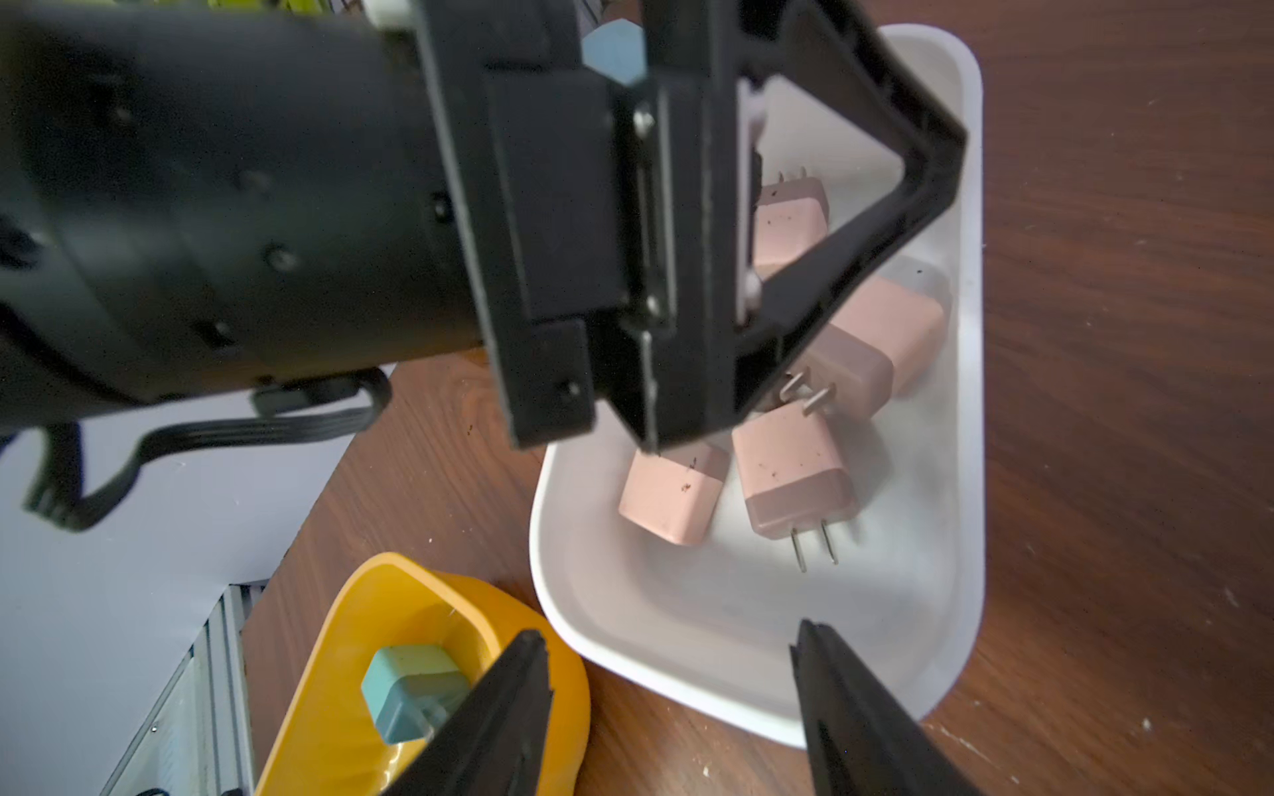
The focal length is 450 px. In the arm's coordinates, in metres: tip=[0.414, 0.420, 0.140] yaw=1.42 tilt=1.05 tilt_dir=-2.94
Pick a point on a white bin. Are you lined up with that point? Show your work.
White bin: pixel (758, 717)
Spot straight below the gripper: (805, 658)
Gap right in the image: about 0.003 m
Gap up in the image: about -0.014 m
Image right, in the arm's axes = (cos(yaw), sin(yaw)) = (cos(1.42), sin(1.42)) = (0.150, 0.989)
Image up, in the arm's axes = (-sin(yaw), cos(yaw)) = (-0.989, 0.150)
Move = gap right * image right + gap up * image up = 0.003 * (0.150, 0.989) + (-0.014) * (-0.989, 0.150) = (0.014, 0.001) m
Target = tip + move = (0.414, 0.420) + (0.014, 0.001) = (0.428, 0.421) m
Distance to move = sqrt(0.014^2 + 0.001^2) = 0.014 m
Lined up (within 0.02 m)? 0.014 < 0.02, so yes
